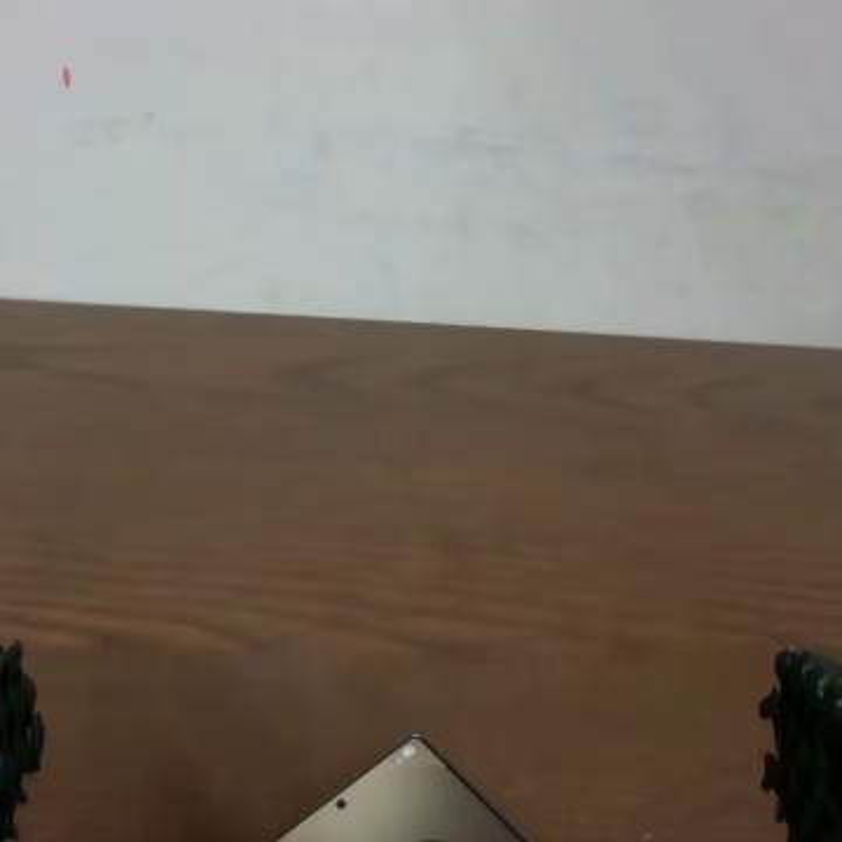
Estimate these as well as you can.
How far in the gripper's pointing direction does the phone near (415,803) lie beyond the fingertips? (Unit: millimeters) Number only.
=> 102
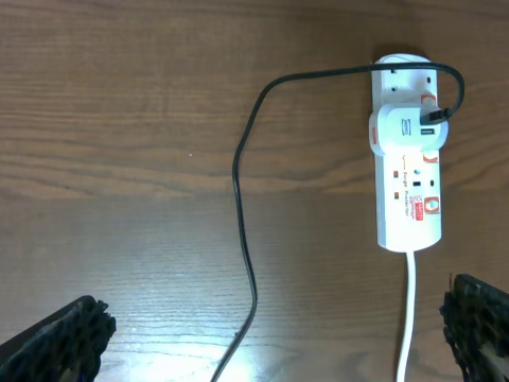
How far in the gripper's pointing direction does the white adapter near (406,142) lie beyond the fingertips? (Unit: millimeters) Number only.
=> 244
